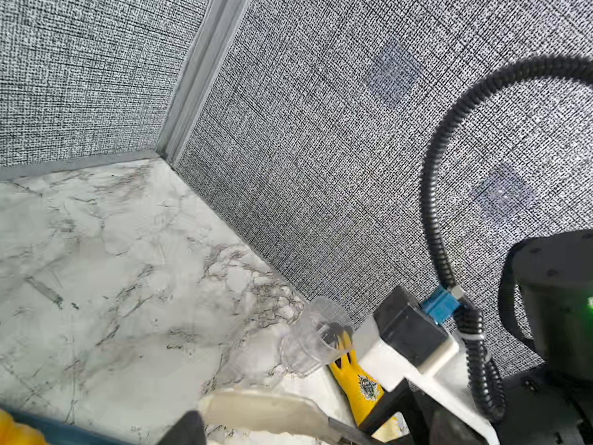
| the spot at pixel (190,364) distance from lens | 37.2 cm |
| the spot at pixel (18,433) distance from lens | 22.8 cm |
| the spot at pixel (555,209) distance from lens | 42.8 cm |
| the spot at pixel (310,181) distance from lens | 57.4 cm |
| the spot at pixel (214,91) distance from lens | 60.8 cm |
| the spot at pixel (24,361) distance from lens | 29.1 cm |
